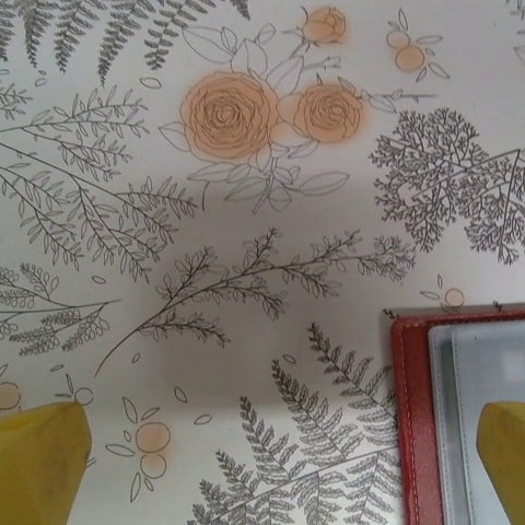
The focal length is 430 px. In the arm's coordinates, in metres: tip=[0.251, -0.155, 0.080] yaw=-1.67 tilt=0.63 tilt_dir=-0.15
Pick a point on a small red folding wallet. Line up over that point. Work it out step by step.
Small red folding wallet: pixel (424, 497)
Going straight down, the gripper lands at: (292, 386)
Offset right in the picture ≈ 0.047 m
Offset up in the picture ≈ -0.040 m
Picture right, in the arm's axes = (cos(yaw), sin(yaw)) = (cos(-1.67), sin(-1.67)) = (-0.099, -0.995)
Picture up, in the arm's axes = (-sin(yaw), cos(yaw)) = (0.995, -0.099)
Move = offset right * picture right + offset up * picture up = 0.047 * (-0.099, -0.995) + (-0.040) * (0.995, -0.099) = (-0.044, -0.043) m
Goal = tip + move = (0.251, -0.155) + (-0.044, -0.043) = (0.207, -0.198) m
Distance to move = sqrt((-0.044)^2 + (-0.043)^2) = 0.062 m
Already lined up (within 0.02 m)? 0.062 >= 0.02, so no
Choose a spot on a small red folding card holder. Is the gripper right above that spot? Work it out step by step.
Small red folding card holder: pixel (410, 330)
Going straight down, the gripper lands at: (292, 386)
Offset right in the picture ≈ 0.044 m
Offset up in the picture ≈ 0.020 m
Picture right, in the arm's axes = (cos(yaw), sin(yaw)) = (cos(-1.67), sin(-1.67)) = (-0.099, -0.995)
Picture up, in the arm's axes = (-sin(yaw), cos(yaw)) = (0.995, -0.099)
Move = offset right * picture right + offset up * picture up = 0.044 * (-0.099, -0.995) + 0.020 * (0.995, -0.099) = (0.016, -0.046) m
Goal = tip + move = (0.251, -0.155) + (0.016, -0.046) = (0.267, -0.201) m
Distance to move = sqrt(0.016^2 + (-0.046)^2) = 0.049 m
Lined up (within 0.02 m)? 0.049 >= 0.02, so no
